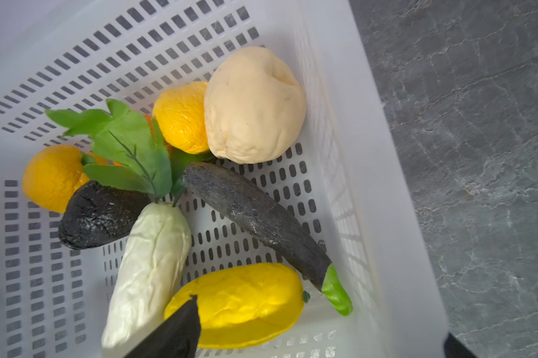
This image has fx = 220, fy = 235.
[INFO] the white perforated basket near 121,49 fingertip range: 193 millimeters.
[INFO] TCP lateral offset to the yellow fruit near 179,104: Left by 86 millimeters.
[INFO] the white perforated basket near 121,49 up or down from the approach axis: Up.
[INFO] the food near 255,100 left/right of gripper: Left.
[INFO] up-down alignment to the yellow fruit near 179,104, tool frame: Up by 66 millimeters.
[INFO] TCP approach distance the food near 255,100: 83 millimeters.
